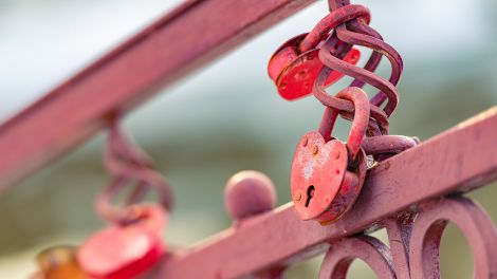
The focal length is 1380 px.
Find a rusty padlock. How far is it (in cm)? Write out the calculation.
Pixel: (330, 165)
Endpoints: (311, 219), (359, 88)
Apparent size = √((359 − 311)² + (219 − 88)²) = 140 px
Physical size ≈ 8.0 cm
Depth = focal length × physical size ÷ apparent size = 1380 × 8.0 ÷ 140 = 78.9 cm
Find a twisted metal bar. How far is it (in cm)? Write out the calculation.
Pixel: (126, 174)
Endpoints: (114, 123), (127, 220)
Apparent size = √((127 − 114)² + (220 − 123)²) = 98 px
Physical size ≈ 8.4 cm
Depth = focal length × physical size ÷ apparent size = 1380 × 8.4 ÷ 98 = 118.3 cm
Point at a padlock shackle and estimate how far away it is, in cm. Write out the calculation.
Pixel: (356, 121)
Endpoints: (350, 156), (355, 87)
Apparent size = √((355 − 350)² + (156 − 87)²) = 69 px
Physical size ≈ 4.0 cm
Depth = focal length × physical size ÷ apparent size = 1380 × 4.0 ÷ 69 = 80.0 cm
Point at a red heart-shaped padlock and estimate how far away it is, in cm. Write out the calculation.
Pixel: (316, 173)
Endpoints: (308, 219), (321, 135)
Apparent size = √((321 − 308)² + (219 − 135)²) = 85 px
Physical size ≈ 4.9 cm
Depth = focal length × physical size ÷ apparent size = 1380 × 4.9 ÷ 85 = 79.6 cm
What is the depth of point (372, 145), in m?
0.797
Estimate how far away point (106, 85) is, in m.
1.165
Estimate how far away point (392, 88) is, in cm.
79.8
